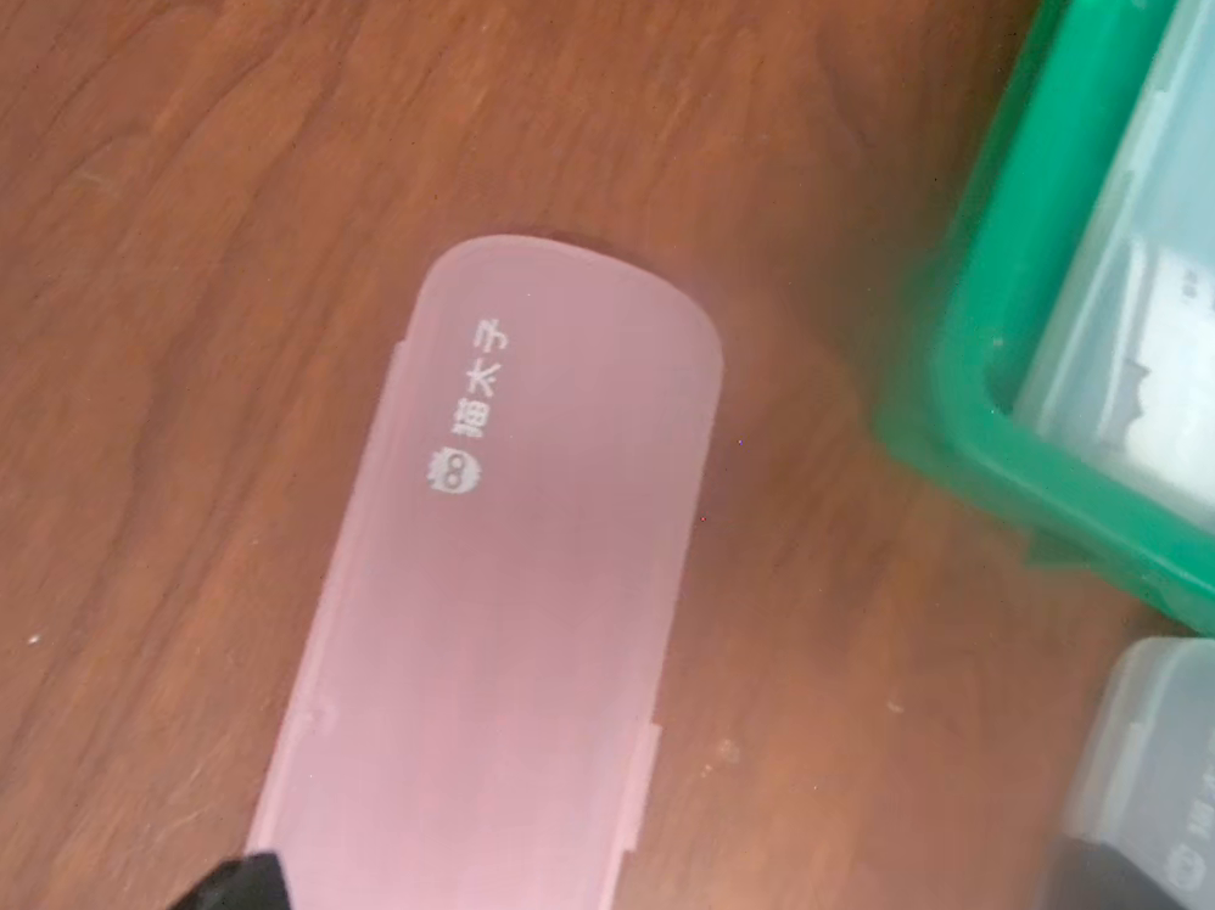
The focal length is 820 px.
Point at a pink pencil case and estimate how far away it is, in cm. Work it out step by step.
Pixel: (460, 771)
Edge pixels: (305, 655), (654, 746)
Size in the image = √((654 − 305)² + (746 − 655)²) = 361 px
Real size ≈ 7.6 cm
Distance = focal length × real size / size in the image = 820 × 7.6 / 361 = 17.3 cm
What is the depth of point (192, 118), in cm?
20.1
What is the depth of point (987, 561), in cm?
22.0
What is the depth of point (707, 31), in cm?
23.1
